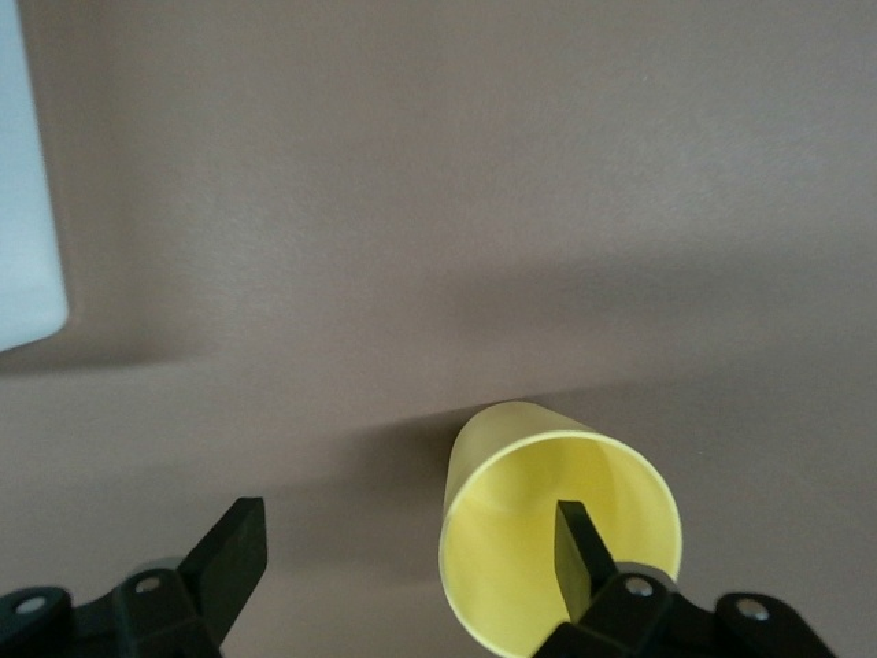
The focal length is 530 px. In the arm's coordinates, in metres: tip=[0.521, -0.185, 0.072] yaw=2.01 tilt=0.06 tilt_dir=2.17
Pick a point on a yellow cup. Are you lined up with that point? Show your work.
Yellow cup: pixel (513, 485)
Going straight down, the gripper lands at: (411, 460)
Gap right in the picture: about 0.046 m
Gap up in the picture: about -0.013 m
Picture right, in the arm's axes = (cos(yaw), sin(yaw)) = (cos(2.01), sin(2.01)) = (-0.425, 0.905)
Picture up, in the arm's axes = (-sin(yaw), cos(yaw)) = (-0.905, -0.425)
Move = gap right * picture right + gap up * picture up = 0.046 * (-0.425, 0.905) + (-0.013) * (-0.905, -0.425) = (-0.008, 0.047) m
Goal = tip + move = (0.521, -0.185) + (-0.008, 0.047) = (0.513, -0.138) m
Distance to move = sqrt((-0.008)^2 + 0.047^2) = 0.048 m
Lined up (within 0.02 m)? 0.048 >= 0.02, so no
